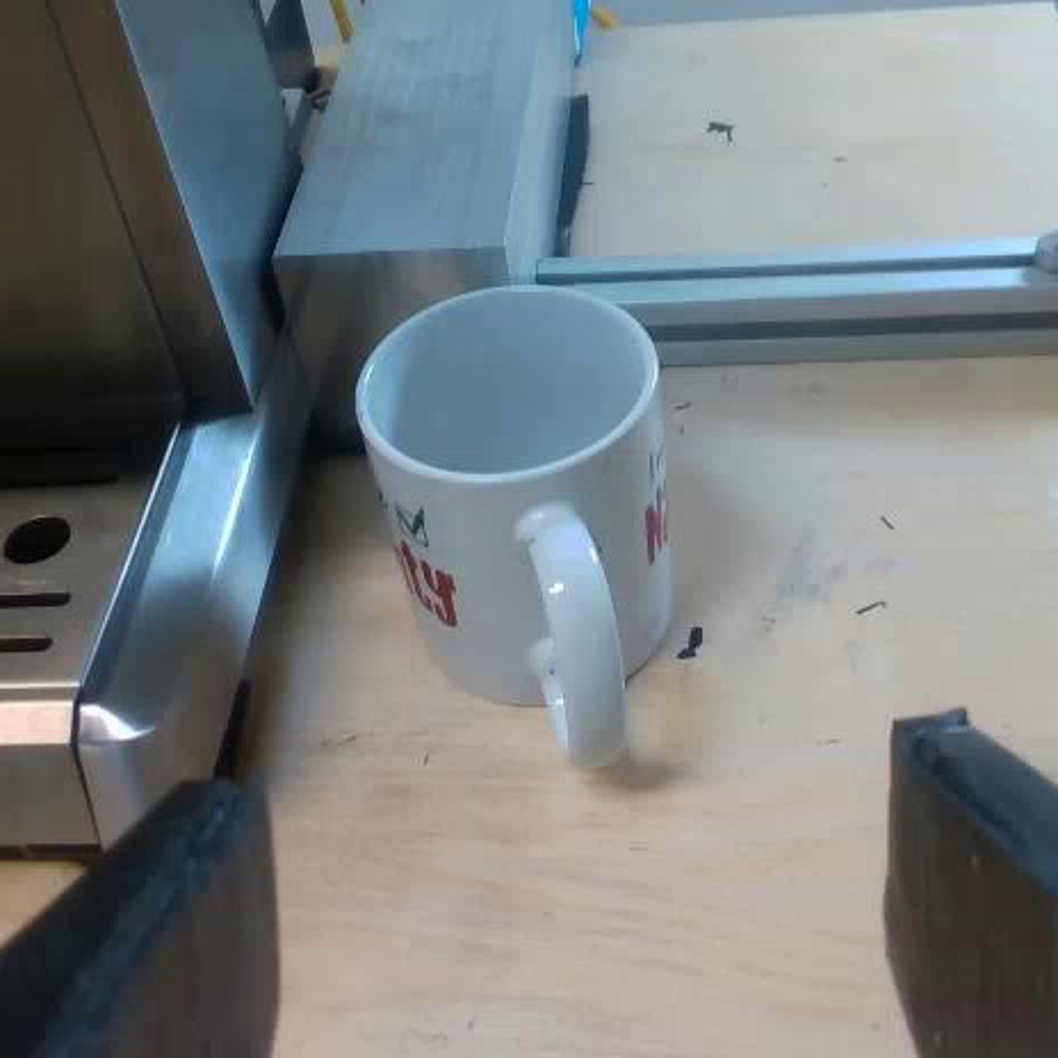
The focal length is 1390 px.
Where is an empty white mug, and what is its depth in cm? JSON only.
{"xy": [498, 511], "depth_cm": 34.8}
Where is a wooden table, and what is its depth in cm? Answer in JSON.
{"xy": [931, 534], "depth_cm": 44.2}
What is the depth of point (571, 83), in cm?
64.3
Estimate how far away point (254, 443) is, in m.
0.428
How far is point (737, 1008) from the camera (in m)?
0.338
